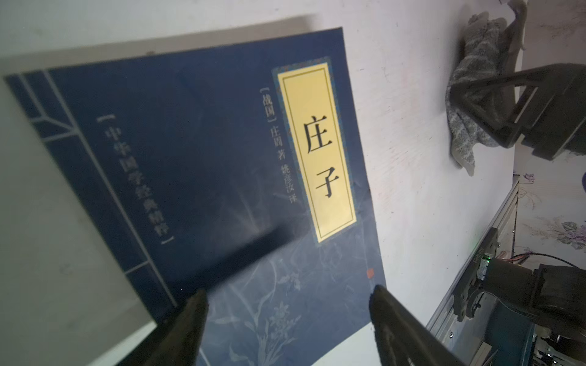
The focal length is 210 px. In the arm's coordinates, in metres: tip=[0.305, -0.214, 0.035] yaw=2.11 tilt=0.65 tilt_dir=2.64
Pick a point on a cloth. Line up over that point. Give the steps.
Cloth: pixel (473, 95)
Spot straight below the gripper: (274, 279)
Error right in the image ≈ 0.240 m
Error up in the image ≈ 0.114 m
Image right, in the arm's axes = (cos(yaw), sin(yaw)) = (cos(2.11), sin(2.11)) = (-0.513, 0.858)
Image up, in the arm's axes = (-sin(yaw), cos(yaw)) = (-0.858, -0.513)
Move = error right × image right + error up × image up = 0.240 × (-0.513, 0.858) + 0.114 × (-0.858, -0.513) = (-0.221, 0.147) m
New position = tip + move = (0.305, -0.214) + (-0.221, 0.147) = (0.084, -0.067) m
Distance to move = √((-0.221)² + 0.147²) = 0.265 m
Lined up already (within 0.02 m)? 0.265 ≥ 0.02, so no
